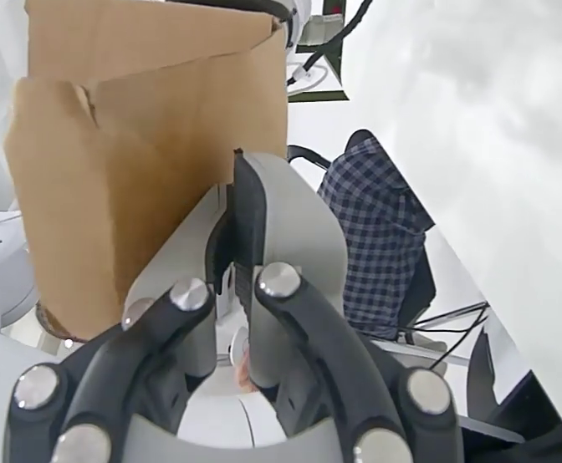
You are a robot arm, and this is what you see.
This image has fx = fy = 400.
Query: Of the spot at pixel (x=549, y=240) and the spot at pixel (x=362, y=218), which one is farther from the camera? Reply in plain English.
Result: In this photo, of the spot at pixel (x=362, y=218) and the spot at pixel (x=549, y=240), the more distant one is the spot at pixel (x=362, y=218).
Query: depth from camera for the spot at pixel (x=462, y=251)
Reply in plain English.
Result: From the lens, the spot at pixel (x=462, y=251) is about 37 centimeters away.
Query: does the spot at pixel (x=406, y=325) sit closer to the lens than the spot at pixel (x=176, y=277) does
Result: no
